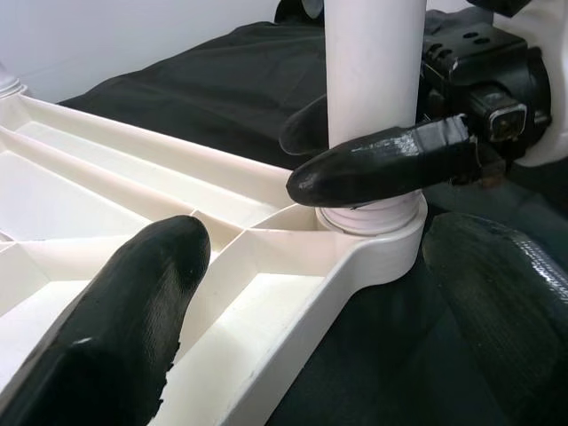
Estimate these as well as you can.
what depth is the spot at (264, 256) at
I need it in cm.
18.9 cm, roughly.

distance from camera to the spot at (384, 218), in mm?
Roughly 175 mm.

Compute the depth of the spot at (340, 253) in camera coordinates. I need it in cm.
It's 18.4 cm away.

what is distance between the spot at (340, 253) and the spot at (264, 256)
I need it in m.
approx 0.039 m

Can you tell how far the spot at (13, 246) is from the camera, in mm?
The depth is 185 mm.

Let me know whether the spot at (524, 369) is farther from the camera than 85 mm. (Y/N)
N.

